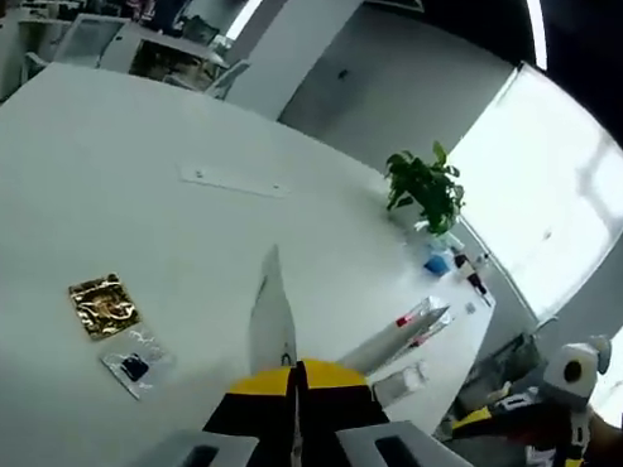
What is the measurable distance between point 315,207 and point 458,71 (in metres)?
2.732

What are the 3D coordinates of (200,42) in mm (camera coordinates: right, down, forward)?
(-1345, -2477, 2554)

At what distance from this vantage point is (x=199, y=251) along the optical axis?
0.344 m

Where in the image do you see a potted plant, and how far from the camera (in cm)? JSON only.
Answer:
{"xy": [426, 187], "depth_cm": 94.4}

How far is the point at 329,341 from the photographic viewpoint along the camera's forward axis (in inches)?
14.54

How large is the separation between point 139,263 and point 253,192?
1.034ft

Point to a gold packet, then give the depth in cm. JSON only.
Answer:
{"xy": [104, 306], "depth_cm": 20.4}

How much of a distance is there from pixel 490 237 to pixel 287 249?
90.49 inches

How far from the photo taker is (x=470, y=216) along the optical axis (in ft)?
7.167

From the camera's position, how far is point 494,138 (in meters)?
1.989

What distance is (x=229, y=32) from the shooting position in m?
3.853

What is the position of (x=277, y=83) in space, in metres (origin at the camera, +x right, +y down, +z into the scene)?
(-0.346, -1.678, 2.643)

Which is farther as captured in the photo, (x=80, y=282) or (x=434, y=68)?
(x=434, y=68)

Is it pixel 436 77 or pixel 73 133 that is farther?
pixel 436 77

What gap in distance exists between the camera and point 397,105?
8.657 ft

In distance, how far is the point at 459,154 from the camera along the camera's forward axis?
2256mm

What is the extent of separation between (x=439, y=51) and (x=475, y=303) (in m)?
2.761

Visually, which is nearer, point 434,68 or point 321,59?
point 434,68

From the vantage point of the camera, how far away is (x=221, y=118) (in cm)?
78.6

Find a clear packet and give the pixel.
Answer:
(137,364)
